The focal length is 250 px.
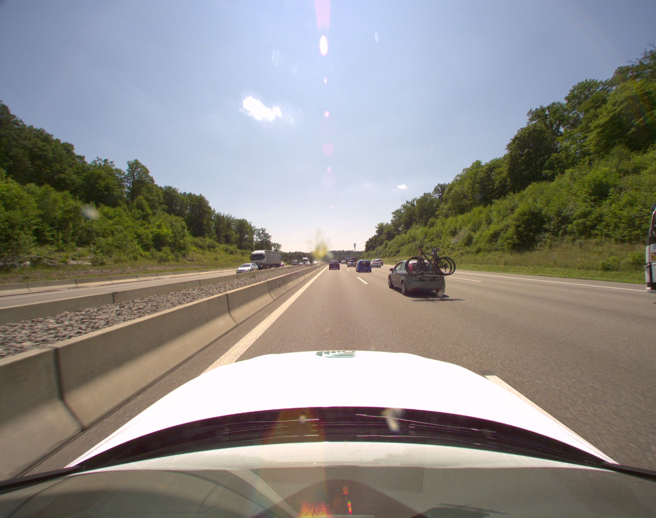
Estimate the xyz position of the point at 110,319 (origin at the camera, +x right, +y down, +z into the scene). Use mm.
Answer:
(-3727, 1029, 4117)

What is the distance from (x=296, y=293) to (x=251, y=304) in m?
4.01

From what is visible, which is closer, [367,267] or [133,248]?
[367,267]

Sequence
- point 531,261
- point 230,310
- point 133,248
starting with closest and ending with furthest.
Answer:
1. point 230,310
2. point 531,261
3. point 133,248

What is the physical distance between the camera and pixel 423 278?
8637mm

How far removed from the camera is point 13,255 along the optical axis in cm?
2490

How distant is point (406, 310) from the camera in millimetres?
7207

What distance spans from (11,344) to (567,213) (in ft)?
115

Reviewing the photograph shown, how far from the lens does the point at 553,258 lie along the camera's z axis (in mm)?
22334

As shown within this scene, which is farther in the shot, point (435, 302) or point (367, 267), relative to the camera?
point (367, 267)

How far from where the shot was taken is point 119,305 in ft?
17.7

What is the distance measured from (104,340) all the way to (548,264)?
1164 inches

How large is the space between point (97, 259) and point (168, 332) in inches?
1582

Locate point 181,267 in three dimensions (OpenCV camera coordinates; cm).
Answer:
(-2942, 187, 4791)

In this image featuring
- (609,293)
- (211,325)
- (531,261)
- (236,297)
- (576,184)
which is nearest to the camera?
(211,325)

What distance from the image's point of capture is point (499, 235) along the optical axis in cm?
3362

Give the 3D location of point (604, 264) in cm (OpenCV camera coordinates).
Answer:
(1953, 51, 1761)

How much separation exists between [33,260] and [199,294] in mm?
33613

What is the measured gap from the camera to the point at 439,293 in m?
8.60

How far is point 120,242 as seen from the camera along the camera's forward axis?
38.8 m

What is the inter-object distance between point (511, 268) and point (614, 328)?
2499 centimetres

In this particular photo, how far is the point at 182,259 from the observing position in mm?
50728

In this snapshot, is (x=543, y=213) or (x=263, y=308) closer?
(x=263, y=308)
